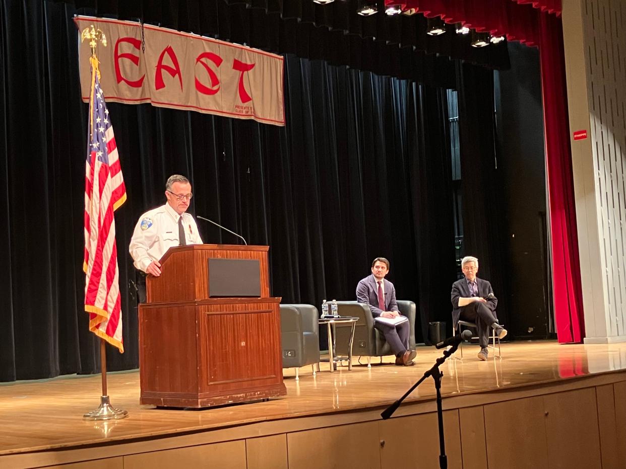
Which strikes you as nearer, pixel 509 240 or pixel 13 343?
pixel 13 343

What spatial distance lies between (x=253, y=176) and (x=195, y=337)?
18.2 ft

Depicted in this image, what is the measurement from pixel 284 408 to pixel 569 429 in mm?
1874

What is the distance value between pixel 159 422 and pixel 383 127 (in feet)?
26.6

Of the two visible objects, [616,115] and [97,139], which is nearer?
[97,139]

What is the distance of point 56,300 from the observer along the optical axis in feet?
25.4

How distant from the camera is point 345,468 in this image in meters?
3.68

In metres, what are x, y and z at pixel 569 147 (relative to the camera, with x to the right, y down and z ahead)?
(3.14, -1.07, 9.55)

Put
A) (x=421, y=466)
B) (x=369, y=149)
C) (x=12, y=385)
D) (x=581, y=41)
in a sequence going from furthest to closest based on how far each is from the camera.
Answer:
(x=369, y=149) → (x=581, y=41) → (x=12, y=385) → (x=421, y=466)

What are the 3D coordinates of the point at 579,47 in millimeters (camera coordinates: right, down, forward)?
(3119, -2194, 9102)

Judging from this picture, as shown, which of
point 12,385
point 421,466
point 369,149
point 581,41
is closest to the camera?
point 421,466

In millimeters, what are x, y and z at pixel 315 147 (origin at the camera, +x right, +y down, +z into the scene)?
(30, -1140, 10211)

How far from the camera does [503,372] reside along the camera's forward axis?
559cm

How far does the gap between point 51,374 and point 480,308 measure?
4.18 meters

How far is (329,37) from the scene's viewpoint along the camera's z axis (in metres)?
9.45

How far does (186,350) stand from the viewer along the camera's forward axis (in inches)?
161

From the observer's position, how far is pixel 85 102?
780 centimetres

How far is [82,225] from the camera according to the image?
790 cm

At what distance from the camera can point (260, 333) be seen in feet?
14.3

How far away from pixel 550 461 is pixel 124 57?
5.74 m

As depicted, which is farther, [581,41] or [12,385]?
[581,41]

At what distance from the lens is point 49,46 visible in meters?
7.84

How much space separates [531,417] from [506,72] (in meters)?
7.82
